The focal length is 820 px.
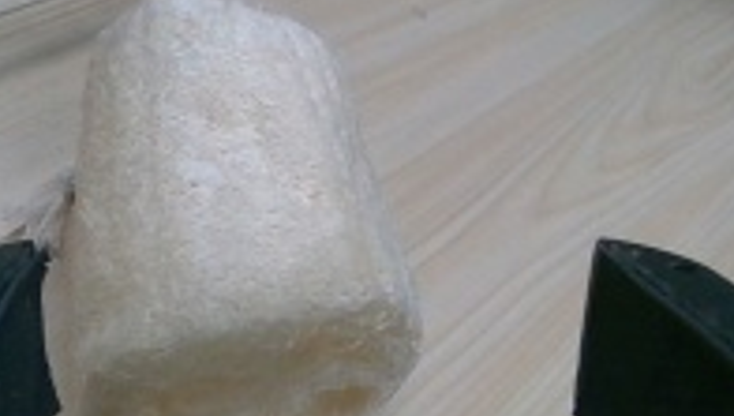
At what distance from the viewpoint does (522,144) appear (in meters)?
0.283

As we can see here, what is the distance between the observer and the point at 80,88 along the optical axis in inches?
8.00

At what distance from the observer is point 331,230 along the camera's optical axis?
0.134 m

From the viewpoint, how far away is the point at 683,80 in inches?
14.18

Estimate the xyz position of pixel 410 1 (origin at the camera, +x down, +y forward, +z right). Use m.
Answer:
(-0.072, 0.294, 0.014)

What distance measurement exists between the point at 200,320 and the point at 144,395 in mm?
22

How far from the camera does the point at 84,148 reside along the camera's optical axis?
14.9 cm

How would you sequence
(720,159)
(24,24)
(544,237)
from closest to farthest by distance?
(24,24) < (544,237) < (720,159)

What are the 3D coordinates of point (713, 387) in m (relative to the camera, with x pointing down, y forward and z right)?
(0.017, 0.081, 0.032)

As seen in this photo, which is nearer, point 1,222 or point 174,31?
point 174,31

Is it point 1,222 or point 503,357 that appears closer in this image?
point 1,222

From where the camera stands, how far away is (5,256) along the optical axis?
89mm

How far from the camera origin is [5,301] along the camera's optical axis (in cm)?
8.2

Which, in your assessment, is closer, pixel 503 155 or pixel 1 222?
pixel 1 222

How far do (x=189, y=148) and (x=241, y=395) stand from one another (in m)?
0.045

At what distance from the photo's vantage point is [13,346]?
8.3 centimetres

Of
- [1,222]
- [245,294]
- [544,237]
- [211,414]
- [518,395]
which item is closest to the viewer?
[245,294]

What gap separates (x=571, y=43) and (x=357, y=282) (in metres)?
0.230

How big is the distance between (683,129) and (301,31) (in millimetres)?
217

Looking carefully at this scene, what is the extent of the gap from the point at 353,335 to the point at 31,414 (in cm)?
5.4

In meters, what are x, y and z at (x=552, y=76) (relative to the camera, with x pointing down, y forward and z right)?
(-0.048, 0.314, 0.066)

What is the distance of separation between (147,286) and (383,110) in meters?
0.145

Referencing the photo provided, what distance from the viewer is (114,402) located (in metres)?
0.134
